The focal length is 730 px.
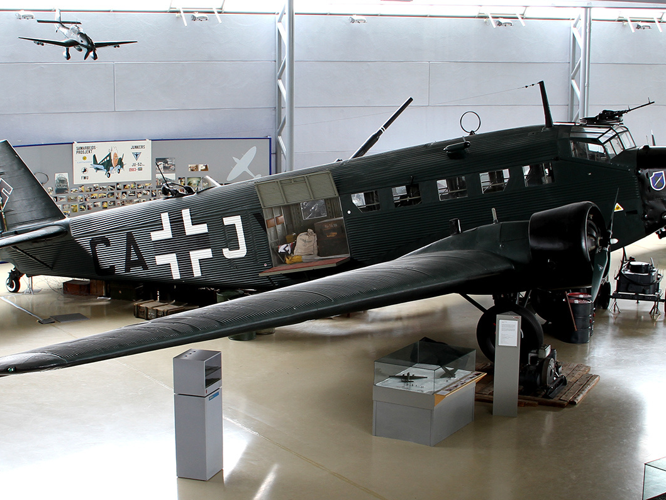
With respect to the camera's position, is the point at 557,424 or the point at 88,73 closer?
the point at 557,424

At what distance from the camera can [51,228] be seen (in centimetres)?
1459

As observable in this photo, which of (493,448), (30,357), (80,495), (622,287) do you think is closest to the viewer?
(30,357)

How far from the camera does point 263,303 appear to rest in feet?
25.7

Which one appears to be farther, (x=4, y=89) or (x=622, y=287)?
(x=4, y=89)

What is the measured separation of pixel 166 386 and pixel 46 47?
44.8 ft

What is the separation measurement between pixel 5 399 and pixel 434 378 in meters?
5.85

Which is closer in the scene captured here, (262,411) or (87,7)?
(262,411)

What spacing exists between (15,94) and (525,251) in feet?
52.6

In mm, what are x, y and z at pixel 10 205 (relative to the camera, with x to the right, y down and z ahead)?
(-6652, -913, 14957)

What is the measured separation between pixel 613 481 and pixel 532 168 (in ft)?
18.8

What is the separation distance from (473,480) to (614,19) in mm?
24014

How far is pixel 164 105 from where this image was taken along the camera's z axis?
22008 millimetres

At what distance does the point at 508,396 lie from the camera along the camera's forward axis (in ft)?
30.7

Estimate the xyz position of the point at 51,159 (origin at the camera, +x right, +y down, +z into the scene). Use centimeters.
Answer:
(-778, -251, 2010)

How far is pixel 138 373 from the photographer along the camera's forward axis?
1107cm

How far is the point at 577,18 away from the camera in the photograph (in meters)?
26.6

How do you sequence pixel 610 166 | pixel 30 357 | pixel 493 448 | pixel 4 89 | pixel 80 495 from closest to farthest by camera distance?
pixel 30 357 < pixel 80 495 < pixel 493 448 < pixel 610 166 < pixel 4 89

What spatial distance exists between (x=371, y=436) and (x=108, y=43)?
15.0 meters

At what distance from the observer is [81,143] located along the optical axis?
20600 mm

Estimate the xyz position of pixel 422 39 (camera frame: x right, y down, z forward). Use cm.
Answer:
(300, -701, 2481)

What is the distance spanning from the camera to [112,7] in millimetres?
21088

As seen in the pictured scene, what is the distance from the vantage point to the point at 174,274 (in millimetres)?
14074
